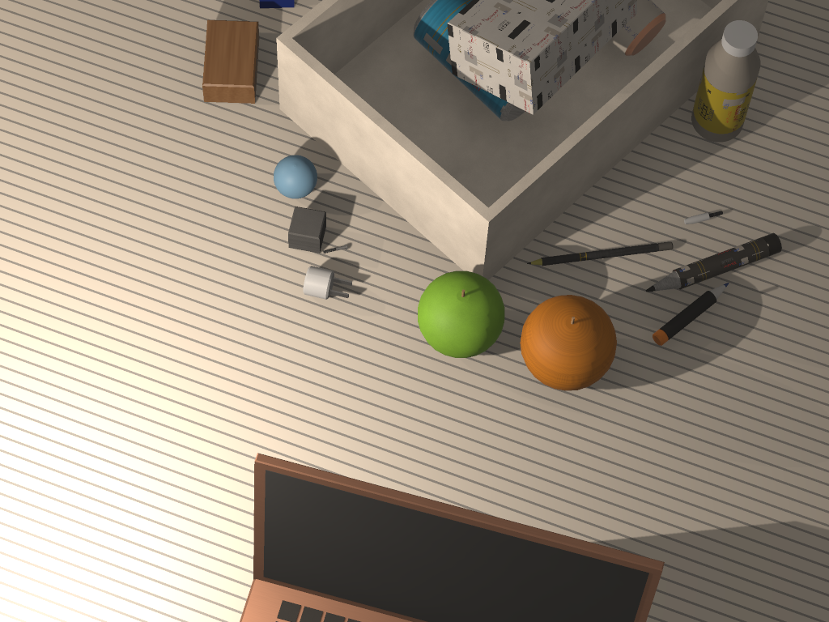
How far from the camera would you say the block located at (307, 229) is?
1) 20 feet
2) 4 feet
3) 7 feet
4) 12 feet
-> 3
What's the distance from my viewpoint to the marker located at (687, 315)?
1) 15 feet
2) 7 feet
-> 2
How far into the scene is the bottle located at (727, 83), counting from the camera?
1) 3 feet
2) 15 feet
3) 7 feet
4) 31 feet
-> 3
